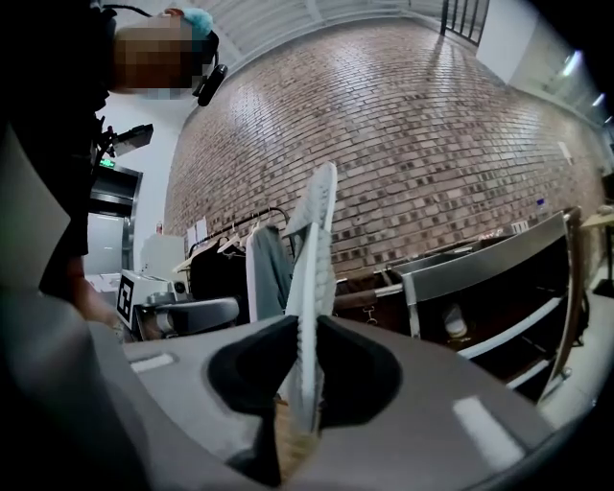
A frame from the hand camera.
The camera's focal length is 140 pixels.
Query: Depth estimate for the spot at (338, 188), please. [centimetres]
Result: I'd say 86.2 cm.
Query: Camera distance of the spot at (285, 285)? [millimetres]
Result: 639 mm from the camera.
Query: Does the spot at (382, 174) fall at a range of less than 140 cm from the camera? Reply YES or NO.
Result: YES
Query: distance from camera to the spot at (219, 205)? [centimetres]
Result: Around 125.0 cm.
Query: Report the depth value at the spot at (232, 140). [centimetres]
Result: That's 126.8 cm.
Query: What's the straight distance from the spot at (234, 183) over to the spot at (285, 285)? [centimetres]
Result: About 110.2 cm apart.
